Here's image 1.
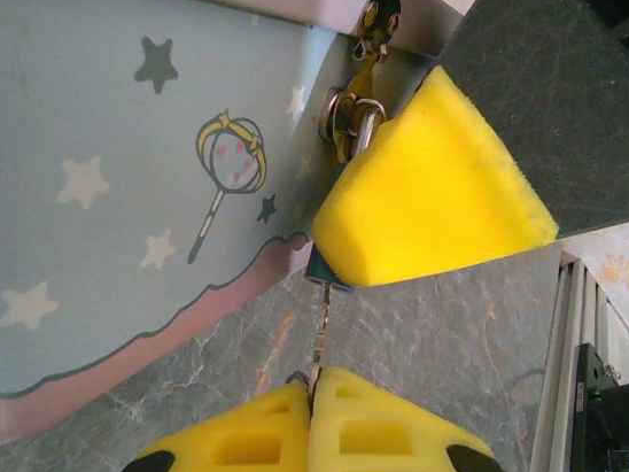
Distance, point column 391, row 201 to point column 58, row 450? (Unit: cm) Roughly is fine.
about 13 centimetres
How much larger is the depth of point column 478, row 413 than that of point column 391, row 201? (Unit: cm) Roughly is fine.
about 22 centimetres
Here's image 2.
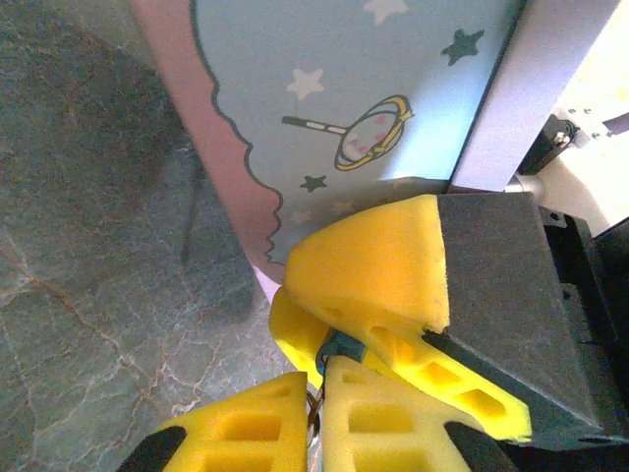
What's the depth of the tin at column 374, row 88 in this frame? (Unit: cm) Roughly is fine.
about 7 centimetres
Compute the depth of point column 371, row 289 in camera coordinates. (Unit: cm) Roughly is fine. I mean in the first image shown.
about 28 centimetres
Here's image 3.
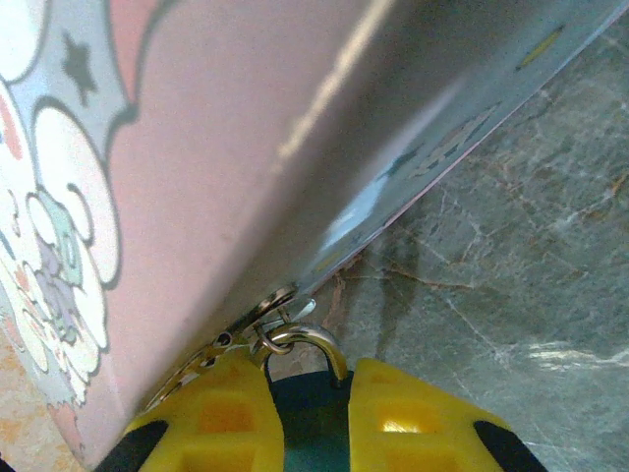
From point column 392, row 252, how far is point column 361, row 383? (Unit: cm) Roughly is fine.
about 4 centimetres
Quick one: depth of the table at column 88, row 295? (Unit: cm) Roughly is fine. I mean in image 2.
about 11 centimetres
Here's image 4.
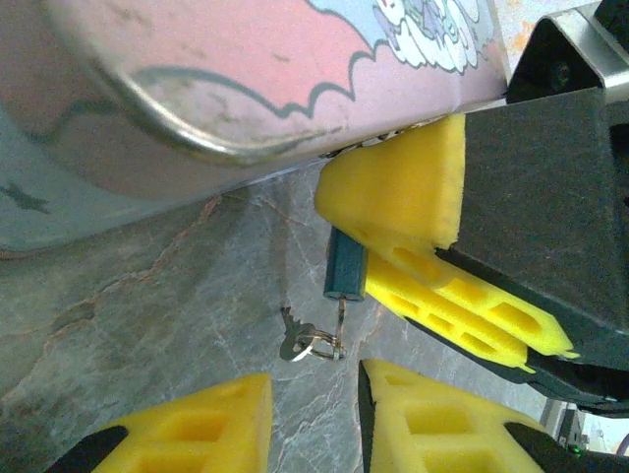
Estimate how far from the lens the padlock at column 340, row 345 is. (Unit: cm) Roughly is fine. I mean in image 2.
about 9 centimetres
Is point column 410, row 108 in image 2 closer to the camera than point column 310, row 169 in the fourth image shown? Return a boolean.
true
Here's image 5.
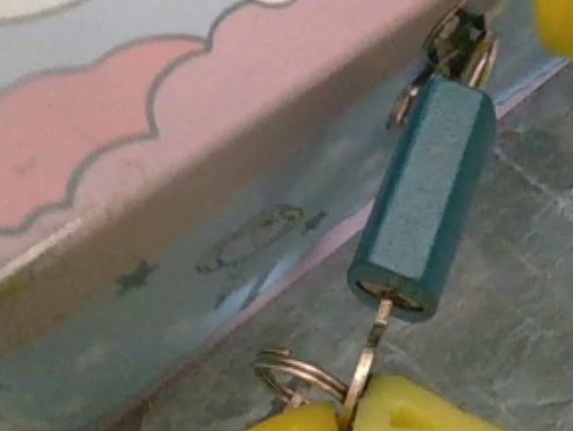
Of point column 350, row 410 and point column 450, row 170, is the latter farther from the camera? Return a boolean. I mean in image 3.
true
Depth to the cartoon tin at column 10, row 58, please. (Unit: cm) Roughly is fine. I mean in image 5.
about 9 centimetres
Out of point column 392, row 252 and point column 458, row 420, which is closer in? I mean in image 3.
point column 458, row 420
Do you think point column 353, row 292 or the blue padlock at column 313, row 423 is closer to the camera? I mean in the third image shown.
the blue padlock at column 313, row 423
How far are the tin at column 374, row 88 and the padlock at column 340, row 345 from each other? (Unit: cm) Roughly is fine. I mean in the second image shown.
about 6 centimetres
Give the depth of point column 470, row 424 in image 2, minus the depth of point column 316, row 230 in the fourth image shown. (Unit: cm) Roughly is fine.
-10 centimetres
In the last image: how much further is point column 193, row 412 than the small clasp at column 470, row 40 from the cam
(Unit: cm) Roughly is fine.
about 4 centimetres
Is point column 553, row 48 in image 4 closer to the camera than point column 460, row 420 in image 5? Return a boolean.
false
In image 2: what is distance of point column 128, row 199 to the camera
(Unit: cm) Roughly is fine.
about 13 centimetres
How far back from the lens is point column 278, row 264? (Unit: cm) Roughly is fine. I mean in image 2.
about 11 centimetres
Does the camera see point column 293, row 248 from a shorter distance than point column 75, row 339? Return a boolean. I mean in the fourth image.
false
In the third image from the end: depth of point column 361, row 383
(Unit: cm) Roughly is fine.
about 8 centimetres
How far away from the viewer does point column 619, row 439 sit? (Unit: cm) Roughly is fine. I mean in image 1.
about 39 centimetres
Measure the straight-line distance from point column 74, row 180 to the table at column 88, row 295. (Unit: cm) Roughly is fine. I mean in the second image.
about 4 centimetres
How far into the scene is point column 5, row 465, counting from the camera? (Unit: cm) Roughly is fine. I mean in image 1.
about 12 centimetres
